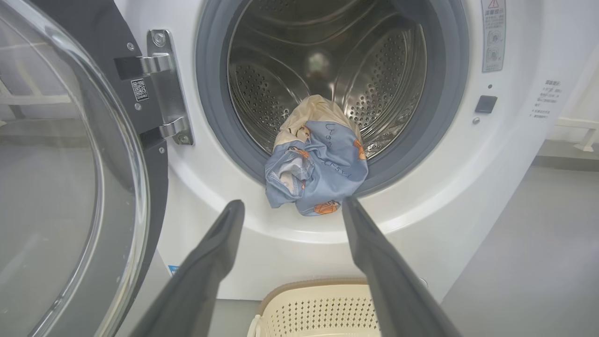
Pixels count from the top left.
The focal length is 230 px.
Query: So how far away from us is pixel (481, 33) in this picture (meters)? Round it.
Result: Roughly 0.25 m.
Query: So how far away from us is pixel (528, 282) in this picture (meters)? Round it.
Result: Roughly 0.60 m.
Query: So how far away from us is pixel (60, 83) in this picture (meters)? Round it.
Result: Roughly 0.16 m.
Query: So how far away from us is pixel (251, 64) in this picture (meters)? Round it.
Result: Roughly 0.61 m.
Query: So how far away from us is pixel (230, 159) in this picture (meters)? Round it.
Result: Roughly 0.35 m.
Query: So how far away from us is pixel (543, 184) in this picture (meters)? Round it.
Result: Roughly 1.06 m.
Query: Estimate the true distance between pixel (230, 159) and pixel (251, 64). Give it in meters. Round it.
Result: Roughly 0.39 m.
Query: Depth reading at pixel (420, 182) (meters)? Round it.
Result: Roughly 0.36 m.
